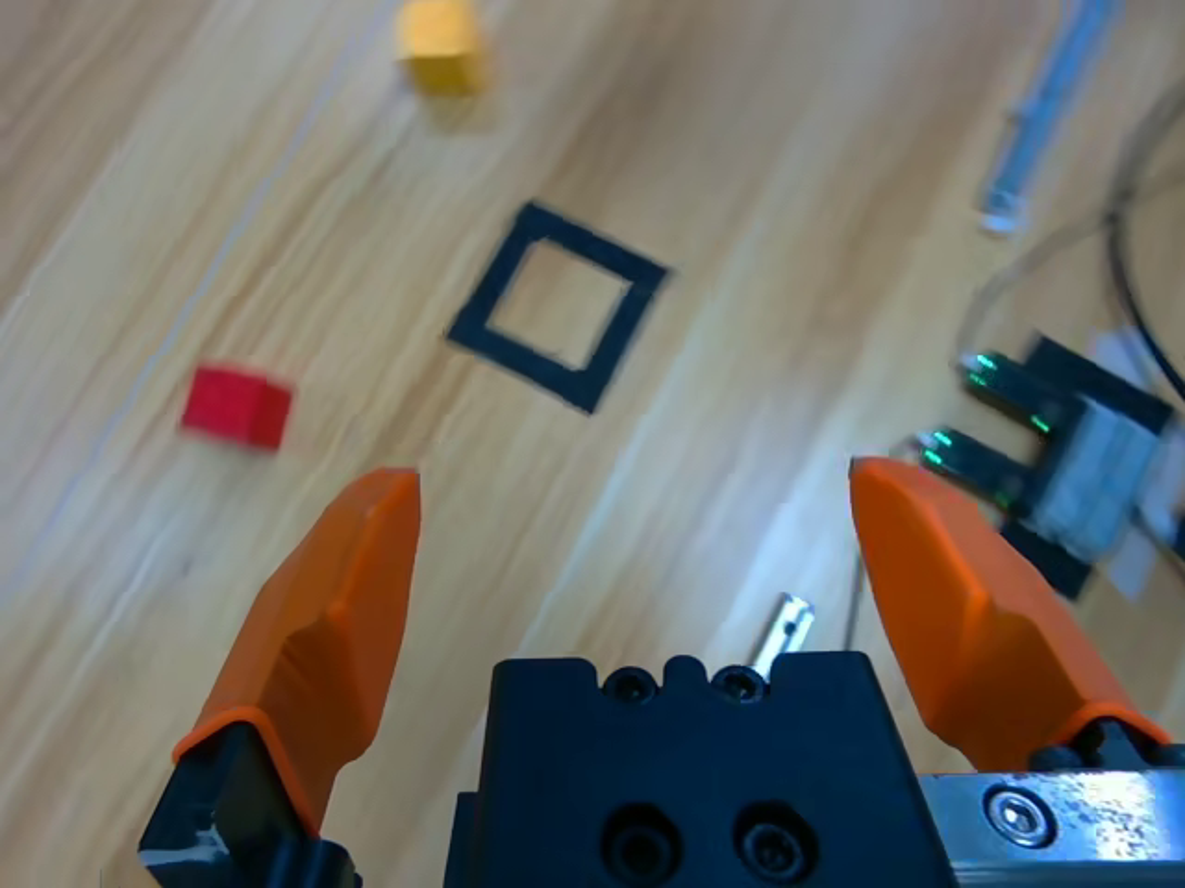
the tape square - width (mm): 99
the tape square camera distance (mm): 437
